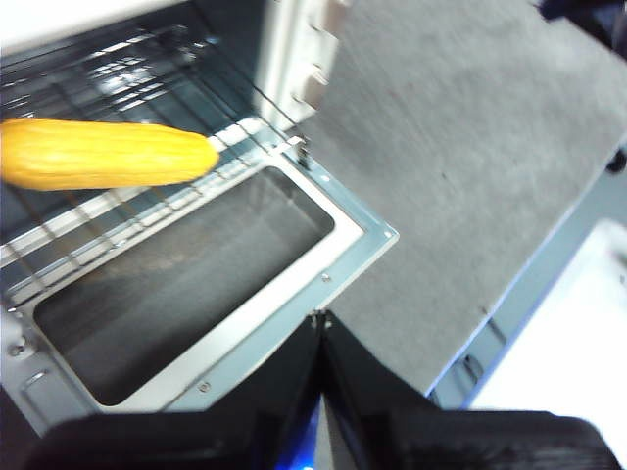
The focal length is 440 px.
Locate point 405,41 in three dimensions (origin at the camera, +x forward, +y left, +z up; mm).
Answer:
(627, -118, 273)

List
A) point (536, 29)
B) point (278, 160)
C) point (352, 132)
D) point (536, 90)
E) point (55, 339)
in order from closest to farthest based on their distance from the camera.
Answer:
point (55, 339) → point (278, 160) → point (352, 132) → point (536, 90) → point (536, 29)

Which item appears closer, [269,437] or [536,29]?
[269,437]

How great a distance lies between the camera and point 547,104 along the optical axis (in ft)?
2.103

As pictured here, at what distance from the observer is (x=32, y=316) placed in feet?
1.040

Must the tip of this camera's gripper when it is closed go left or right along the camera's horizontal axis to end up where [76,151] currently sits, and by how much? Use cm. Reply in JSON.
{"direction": "left", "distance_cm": 14.3}

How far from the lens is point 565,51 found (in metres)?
0.737

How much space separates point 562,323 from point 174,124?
0.424m

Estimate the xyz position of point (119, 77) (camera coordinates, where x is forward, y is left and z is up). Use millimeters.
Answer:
(415, 187, 147)

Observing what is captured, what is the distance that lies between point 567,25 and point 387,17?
0.370m

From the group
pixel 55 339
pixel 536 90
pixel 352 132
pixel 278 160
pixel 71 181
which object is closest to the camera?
pixel 71 181

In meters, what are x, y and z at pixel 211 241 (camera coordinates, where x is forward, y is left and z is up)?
(0.388, 0.096, -0.005)

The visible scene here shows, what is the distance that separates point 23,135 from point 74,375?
0.163m

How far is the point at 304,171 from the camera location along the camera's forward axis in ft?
1.367

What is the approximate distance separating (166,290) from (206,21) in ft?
0.782

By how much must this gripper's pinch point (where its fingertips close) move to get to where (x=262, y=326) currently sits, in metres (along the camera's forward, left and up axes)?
(0.189, 0.042, -0.034)

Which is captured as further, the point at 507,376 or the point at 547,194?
the point at 547,194

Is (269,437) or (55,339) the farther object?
(55,339)

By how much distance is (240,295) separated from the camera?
0.369 meters

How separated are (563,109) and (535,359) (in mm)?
406

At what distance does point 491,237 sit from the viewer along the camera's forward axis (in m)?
0.478

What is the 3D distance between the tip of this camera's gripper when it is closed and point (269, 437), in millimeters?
60

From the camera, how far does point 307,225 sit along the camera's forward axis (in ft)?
1.390

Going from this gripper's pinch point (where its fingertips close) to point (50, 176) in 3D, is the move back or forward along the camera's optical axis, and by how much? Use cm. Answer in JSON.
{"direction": "forward", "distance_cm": 13.5}

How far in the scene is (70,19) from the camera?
0.200m

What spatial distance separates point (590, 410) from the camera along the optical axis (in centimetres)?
39.8

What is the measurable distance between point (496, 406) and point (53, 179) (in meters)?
0.376
